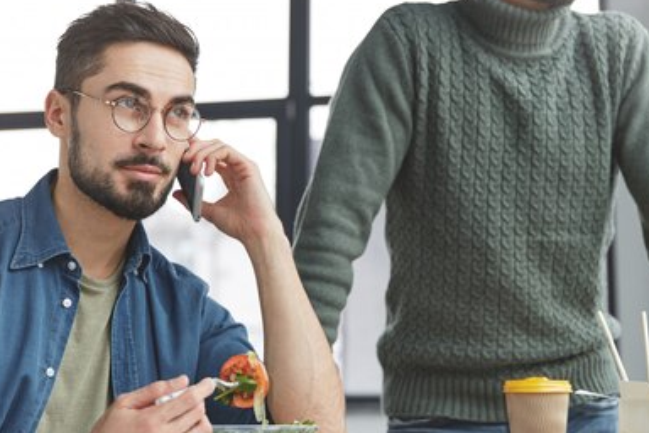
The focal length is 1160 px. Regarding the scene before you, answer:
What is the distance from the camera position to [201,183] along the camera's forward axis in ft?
5.36

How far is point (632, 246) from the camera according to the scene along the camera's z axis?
11.4ft

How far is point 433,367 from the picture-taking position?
1781 mm

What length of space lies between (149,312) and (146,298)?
0.02 meters

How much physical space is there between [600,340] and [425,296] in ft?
0.90

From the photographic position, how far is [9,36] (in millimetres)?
4152

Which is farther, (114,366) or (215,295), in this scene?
(215,295)

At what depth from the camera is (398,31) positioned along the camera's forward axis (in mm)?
1838

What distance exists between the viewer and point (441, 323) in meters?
1.80

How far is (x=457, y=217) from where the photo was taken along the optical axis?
1784 mm

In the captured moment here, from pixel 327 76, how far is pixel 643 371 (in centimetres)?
136

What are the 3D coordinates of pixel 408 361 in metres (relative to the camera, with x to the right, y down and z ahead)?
(0.13, 0.22, 1.81)

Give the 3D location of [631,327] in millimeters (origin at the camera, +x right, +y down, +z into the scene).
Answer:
(909, 328, 3461)

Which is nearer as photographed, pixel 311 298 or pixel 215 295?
pixel 311 298

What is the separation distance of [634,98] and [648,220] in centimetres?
20

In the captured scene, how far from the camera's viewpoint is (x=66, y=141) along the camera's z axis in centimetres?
170

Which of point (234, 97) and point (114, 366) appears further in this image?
point (234, 97)

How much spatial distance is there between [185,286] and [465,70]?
1.81 ft

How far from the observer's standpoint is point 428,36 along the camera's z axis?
1.83m

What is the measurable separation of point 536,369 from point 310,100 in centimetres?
218

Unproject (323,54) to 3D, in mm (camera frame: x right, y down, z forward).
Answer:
(-3, -537, 3858)
